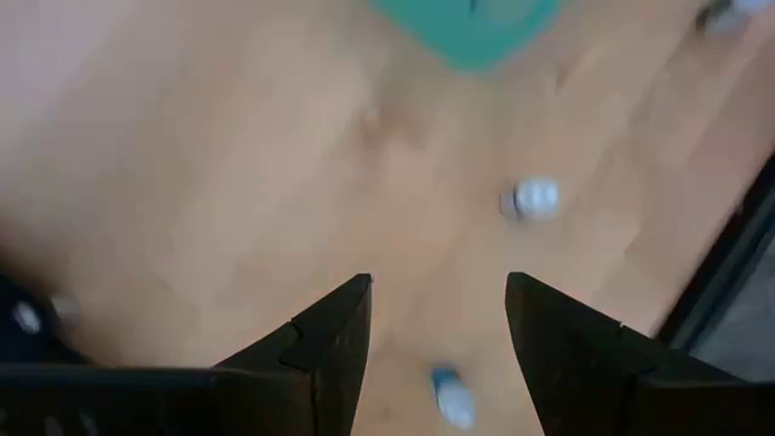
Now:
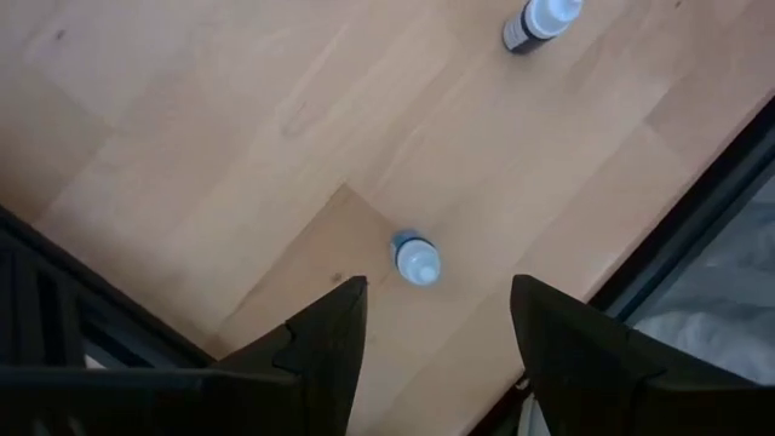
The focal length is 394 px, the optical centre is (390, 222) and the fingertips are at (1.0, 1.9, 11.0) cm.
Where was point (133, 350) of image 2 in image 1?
out of view
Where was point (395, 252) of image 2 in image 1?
[434, 387]
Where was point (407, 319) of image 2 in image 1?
out of view
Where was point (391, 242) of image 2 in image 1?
[430, 380]
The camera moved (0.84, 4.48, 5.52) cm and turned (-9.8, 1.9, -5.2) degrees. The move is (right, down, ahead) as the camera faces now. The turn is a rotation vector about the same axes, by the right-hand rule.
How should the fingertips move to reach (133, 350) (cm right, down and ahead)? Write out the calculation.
In image 1: out of view, so can't triangulate
Depth ≈ 17.2 cm
Right of the camera ≈ -11.4 cm
Down from the camera ≈ 5.7 cm
From the fingertips = (right, down, depth) − fingertips = (-11.4, 5.7, 17.2) − (1.0, 1.9, 11.0) = (-12.4, 3.8, 6.2) cm
If I closed now, would that point be between the fingertips? no
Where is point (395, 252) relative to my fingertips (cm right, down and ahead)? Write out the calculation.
In image 1: (434, 387)
Lens distortion: small
Without the rotation = (434, 387) rotated by (9.8, -1.9, 5.2) degrees = (407, 315)
Shift in y = 315 − 252 = 63 px
Pixels from centre = 315 − 222 = 93 px
Depth = (focal length × move down − pixels from centre × move ahead) / shift = (394 × 4.48 − 93 × 5.52) / 63 = (1765.12 − 513.36) / 63 = 1251.76 / 63 = 19.9 cm
Right of the camera = (x − centre x) × depth / focal length = (395 − 390) × 19.9 / 394 = 0.3 cm
Down from the camera = (y − centre y) × depth / focal length = (252 − 222) × 19.9 / 394 = 1.5 cm
From the fingertips = (right, down, depth) − fingertips = (0.3, 1.5, 19.9) − (1.0, 1.9, 11.0) = (-0.7, -0.4, 8.9) cm
If I closed now, would that point be between the fingertips? no
